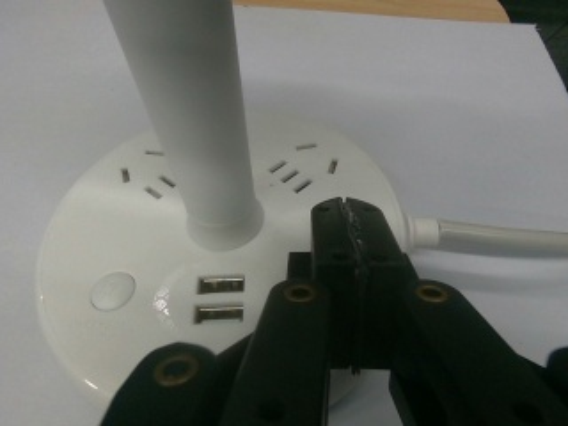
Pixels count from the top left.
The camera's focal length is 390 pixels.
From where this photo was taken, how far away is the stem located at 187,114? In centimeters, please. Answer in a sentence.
Along the camera's viewing axis, the stem located at 187,114 is 8.4 centimetres out.

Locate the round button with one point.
112,290

